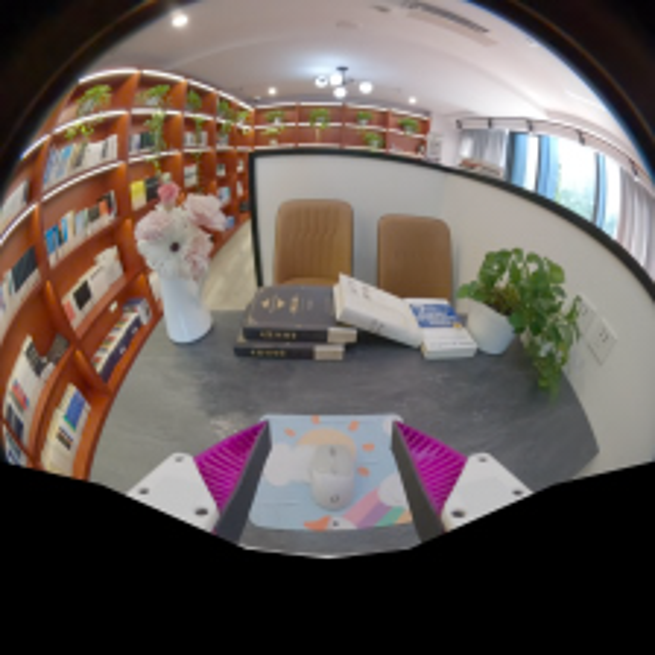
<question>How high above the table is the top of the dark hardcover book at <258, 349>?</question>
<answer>Roughly 31 mm</answer>
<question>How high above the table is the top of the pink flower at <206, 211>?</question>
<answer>Roughly 331 mm</answer>
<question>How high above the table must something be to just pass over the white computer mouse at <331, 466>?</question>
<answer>Roughly 39 mm</answer>
